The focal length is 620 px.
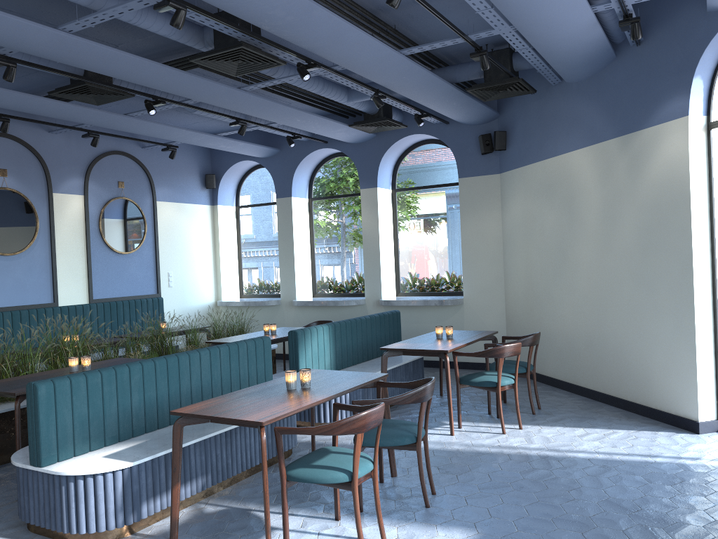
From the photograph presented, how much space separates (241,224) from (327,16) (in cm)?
700

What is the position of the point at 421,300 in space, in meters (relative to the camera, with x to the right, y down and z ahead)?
(0.88, 0.43, 8.73)

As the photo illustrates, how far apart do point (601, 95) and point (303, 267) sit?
5603 mm

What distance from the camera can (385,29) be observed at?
6.26m

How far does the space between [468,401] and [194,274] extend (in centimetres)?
568

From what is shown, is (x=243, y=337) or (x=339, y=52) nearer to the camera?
(x=339, y=52)

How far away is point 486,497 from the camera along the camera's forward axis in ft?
13.3

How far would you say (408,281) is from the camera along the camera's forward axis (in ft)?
31.9

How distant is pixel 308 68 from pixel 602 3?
2.55 metres

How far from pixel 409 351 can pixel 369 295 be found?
3632 mm

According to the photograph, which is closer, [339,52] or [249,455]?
[249,455]

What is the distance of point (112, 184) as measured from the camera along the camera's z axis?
9.21 metres

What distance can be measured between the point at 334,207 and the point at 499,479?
6.61 metres

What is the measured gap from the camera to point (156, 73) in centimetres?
579

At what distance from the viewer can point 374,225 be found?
9412 millimetres

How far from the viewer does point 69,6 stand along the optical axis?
5.41 meters

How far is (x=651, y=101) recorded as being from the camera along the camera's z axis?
562cm

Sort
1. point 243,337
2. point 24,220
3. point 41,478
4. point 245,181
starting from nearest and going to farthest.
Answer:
point 41,478, point 243,337, point 24,220, point 245,181

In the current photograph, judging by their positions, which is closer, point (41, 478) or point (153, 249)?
point (41, 478)

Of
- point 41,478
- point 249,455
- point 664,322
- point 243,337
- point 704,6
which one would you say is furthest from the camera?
point 243,337

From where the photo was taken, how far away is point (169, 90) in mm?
6249

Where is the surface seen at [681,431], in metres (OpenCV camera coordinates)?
(2.78, 1.39, 5.35)

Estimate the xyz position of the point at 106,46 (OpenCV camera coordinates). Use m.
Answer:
(-2.11, -1.87, 5.22)
